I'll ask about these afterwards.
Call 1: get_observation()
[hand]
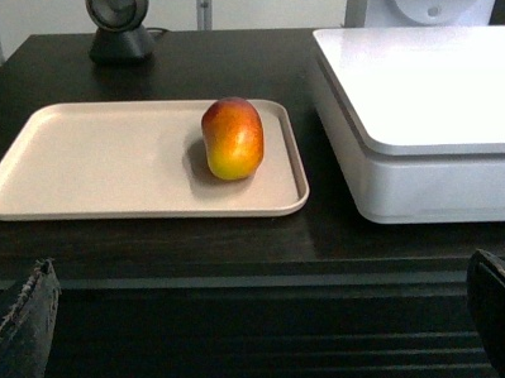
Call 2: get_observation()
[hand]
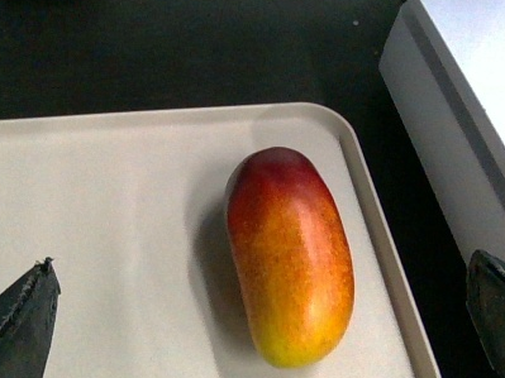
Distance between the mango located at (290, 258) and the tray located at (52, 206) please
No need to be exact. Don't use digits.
sixteen centimetres

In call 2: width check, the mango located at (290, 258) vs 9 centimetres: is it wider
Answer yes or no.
no

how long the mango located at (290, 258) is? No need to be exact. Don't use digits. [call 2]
eleven centimetres

